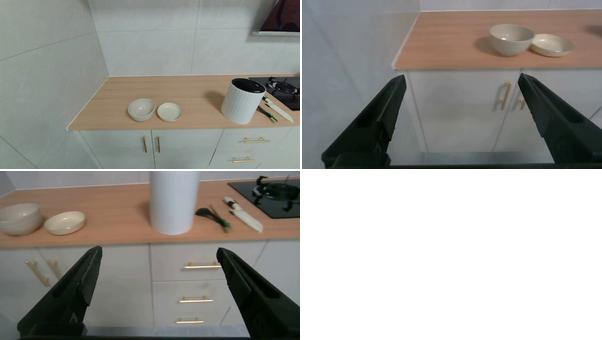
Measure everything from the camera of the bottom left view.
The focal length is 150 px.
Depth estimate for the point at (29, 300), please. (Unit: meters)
0.676 meters.
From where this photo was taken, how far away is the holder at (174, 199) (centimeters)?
The camera is 36.2 centimeters from the holder at (174, 199).
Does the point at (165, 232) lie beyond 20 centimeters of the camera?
yes
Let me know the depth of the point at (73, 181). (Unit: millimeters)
802 millimeters.
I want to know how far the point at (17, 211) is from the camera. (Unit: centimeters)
49.4 centimeters.
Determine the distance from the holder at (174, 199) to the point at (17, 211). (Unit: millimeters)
505 millimeters
